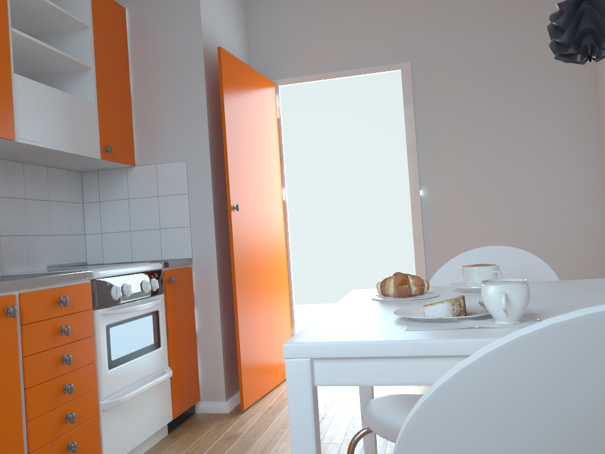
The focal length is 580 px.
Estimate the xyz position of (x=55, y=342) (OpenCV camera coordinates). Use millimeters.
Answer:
(-875, 409, 2030)

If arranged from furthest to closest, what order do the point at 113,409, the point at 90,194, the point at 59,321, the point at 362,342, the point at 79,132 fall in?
the point at 90,194
the point at 79,132
the point at 113,409
the point at 59,321
the point at 362,342

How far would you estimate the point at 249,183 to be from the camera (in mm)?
3458

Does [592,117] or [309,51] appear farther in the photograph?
[309,51]

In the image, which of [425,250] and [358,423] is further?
[425,250]

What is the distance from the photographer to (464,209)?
12.5 feet

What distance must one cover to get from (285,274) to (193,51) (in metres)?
1.59

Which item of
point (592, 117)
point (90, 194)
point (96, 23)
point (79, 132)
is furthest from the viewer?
point (592, 117)

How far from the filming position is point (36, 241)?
9.75 ft

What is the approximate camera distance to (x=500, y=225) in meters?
3.76

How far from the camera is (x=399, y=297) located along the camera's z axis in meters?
1.41

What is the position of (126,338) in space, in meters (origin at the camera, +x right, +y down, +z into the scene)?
(-0.77, 0.48, 2.51)

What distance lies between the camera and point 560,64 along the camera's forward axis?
3.69 metres

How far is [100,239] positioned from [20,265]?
1.90ft

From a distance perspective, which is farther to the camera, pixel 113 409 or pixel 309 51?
pixel 309 51

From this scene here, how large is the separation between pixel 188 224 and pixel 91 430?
1.32 m

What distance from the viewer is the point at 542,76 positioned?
3.71 meters

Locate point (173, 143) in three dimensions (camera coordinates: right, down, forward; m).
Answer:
(-0.73, -0.47, 3.27)

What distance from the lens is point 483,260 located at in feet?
5.98

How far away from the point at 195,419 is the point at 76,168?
1546 mm

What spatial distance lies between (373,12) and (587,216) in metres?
1.93

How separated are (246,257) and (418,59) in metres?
1.79

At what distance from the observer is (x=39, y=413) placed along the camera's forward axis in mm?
1926
